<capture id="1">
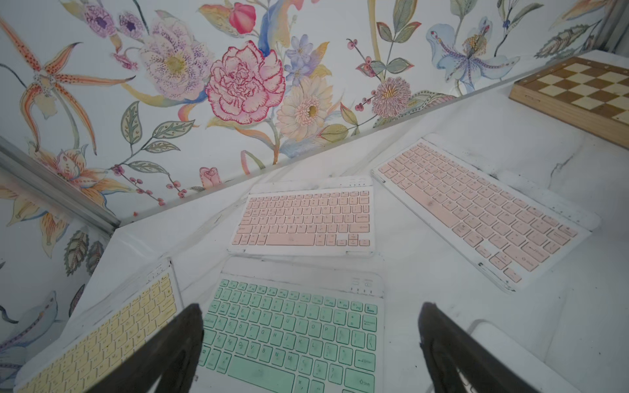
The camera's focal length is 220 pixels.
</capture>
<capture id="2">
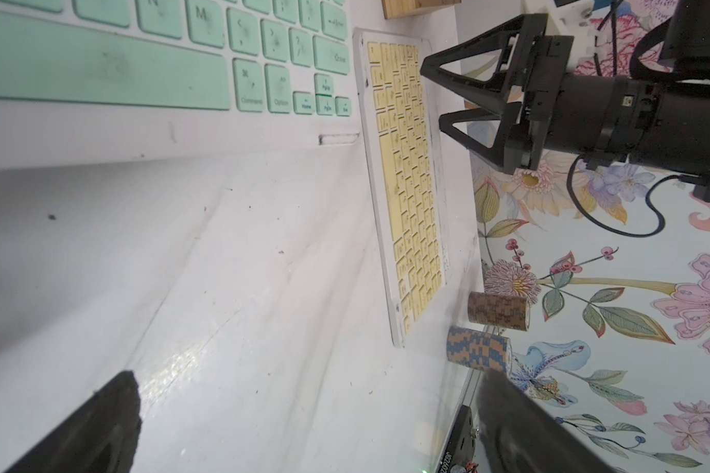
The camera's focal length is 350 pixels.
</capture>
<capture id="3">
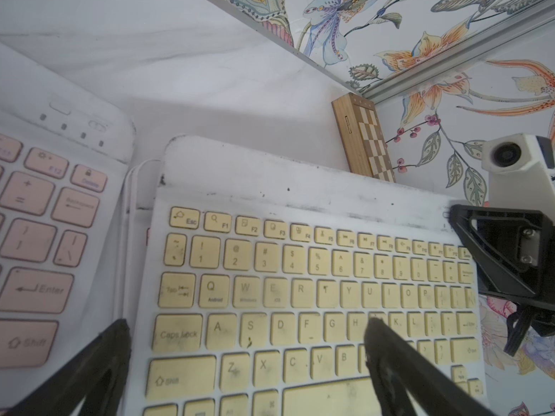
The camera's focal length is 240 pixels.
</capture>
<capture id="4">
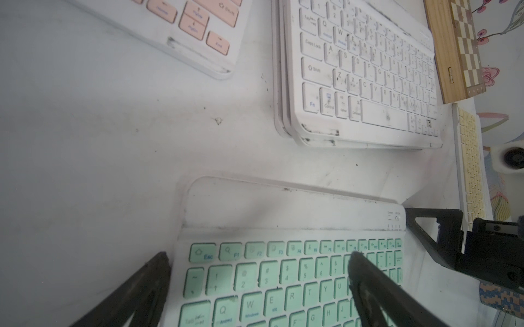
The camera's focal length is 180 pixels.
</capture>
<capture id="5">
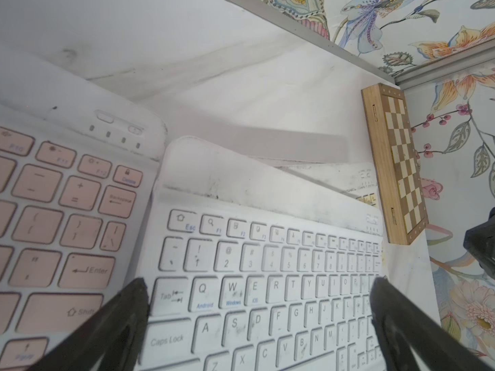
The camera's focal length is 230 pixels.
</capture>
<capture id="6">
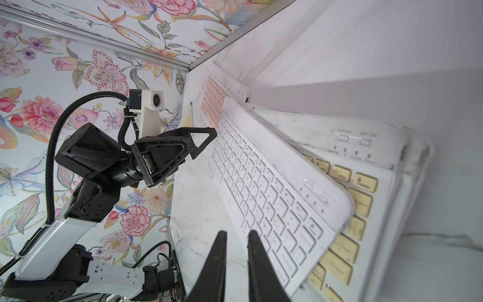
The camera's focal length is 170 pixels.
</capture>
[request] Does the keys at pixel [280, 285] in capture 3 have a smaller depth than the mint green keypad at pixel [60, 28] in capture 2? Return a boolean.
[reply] false
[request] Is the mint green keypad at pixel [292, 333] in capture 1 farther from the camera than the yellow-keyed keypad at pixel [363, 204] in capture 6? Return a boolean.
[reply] true
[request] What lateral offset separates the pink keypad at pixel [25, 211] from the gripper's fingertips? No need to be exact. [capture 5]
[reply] 11 centimeters to the left
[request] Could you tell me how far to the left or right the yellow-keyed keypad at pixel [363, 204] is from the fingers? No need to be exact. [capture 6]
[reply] 9 centimeters to the right
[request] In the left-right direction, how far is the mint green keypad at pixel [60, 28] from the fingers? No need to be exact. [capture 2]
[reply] 6 centimeters to the left
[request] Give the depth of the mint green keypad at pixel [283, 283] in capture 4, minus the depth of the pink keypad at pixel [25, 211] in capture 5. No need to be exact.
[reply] 2 centimeters
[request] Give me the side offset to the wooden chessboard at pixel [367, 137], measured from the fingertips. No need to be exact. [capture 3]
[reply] 18 centimeters to the right
